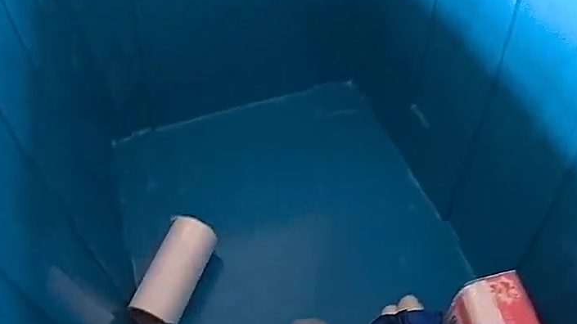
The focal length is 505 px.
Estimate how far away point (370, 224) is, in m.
0.49
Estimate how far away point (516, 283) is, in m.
0.36
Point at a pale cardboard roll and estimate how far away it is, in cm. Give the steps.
Location: (174, 278)
Opposite edges: (151, 261), (197, 283)
Apparent size = √((197 − 151)² + (283 − 261)²) = 51 px
True size ≈ 4.5 cm
Depth = focal length × true size ÷ apparent size = 505 × 4.5 ÷ 51 = 44.6 cm
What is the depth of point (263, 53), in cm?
55.1
